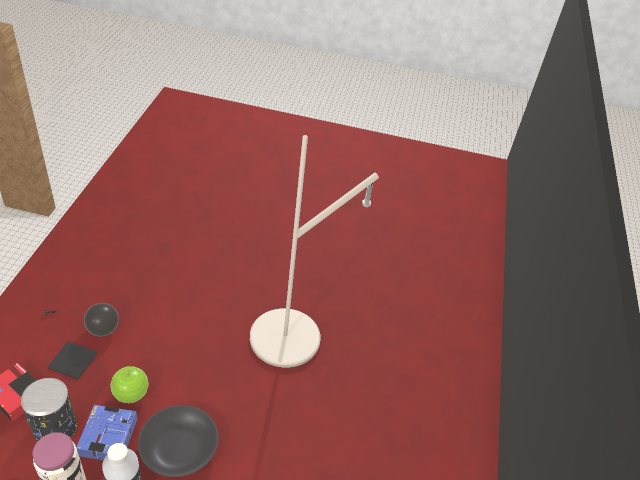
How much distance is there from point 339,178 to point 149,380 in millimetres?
770

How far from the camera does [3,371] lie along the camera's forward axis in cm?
126.2

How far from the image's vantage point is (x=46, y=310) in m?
1.36

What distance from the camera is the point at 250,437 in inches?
47.81

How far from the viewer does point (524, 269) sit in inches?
54.21

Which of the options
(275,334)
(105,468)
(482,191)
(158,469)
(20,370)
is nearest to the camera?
(105,468)

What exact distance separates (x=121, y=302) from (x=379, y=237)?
2.058 ft

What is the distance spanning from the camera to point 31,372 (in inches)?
49.86

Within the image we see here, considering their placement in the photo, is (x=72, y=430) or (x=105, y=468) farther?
(x=72, y=430)

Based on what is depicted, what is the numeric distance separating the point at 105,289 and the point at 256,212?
0.42 metres

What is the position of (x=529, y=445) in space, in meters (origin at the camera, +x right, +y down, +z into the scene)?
(0.333, 0.327, 1.053)

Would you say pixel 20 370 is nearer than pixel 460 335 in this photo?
Yes

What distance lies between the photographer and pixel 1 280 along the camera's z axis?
2506mm

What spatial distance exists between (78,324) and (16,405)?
0.715 feet

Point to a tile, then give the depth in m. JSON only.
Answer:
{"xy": [72, 360], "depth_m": 1.290}

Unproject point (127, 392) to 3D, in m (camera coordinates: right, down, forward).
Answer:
(-0.349, 0.276, 1.201)

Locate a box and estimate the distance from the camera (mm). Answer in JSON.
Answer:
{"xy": [105, 431], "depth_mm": 1165}

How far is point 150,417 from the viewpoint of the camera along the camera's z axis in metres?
1.19

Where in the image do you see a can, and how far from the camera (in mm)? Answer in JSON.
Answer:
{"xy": [48, 408], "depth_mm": 1096}

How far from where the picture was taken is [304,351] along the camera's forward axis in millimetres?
1347
